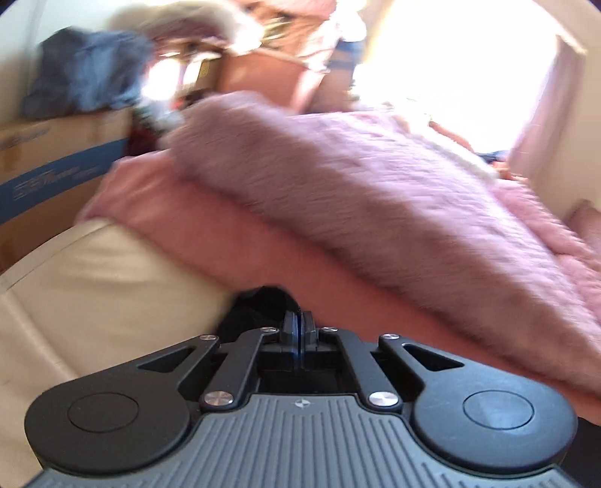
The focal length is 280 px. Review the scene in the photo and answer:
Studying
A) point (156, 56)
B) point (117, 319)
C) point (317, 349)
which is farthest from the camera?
point (156, 56)

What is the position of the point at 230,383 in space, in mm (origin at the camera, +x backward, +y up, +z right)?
(-66, -34, -18)

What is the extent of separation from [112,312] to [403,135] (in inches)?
75.97

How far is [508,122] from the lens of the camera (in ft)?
5.818

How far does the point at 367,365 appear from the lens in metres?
0.076

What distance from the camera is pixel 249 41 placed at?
105.9 centimetres

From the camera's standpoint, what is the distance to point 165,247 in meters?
0.296

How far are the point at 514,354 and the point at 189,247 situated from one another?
1.505 ft

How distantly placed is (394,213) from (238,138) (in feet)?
0.648

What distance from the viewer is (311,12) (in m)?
1.110

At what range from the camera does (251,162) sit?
308 mm

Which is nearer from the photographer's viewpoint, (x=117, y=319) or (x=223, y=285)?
(x=117, y=319)

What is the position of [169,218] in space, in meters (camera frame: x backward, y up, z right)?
(-0.313, 0.038, -0.160)

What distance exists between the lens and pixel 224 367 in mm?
74

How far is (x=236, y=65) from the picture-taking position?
137.6cm

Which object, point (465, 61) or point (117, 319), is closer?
point (117, 319)

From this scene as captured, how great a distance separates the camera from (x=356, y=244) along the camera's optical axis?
0.299 metres

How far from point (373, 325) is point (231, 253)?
173mm

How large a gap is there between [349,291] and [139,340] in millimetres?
215

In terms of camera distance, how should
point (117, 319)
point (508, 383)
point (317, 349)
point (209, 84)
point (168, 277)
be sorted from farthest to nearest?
point (209, 84) → point (168, 277) → point (117, 319) → point (317, 349) → point (508, 383)

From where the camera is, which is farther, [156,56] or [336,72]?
[336,72]

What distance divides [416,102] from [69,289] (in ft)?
8.042

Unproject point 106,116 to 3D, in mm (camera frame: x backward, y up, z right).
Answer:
(-745, 481, -699)
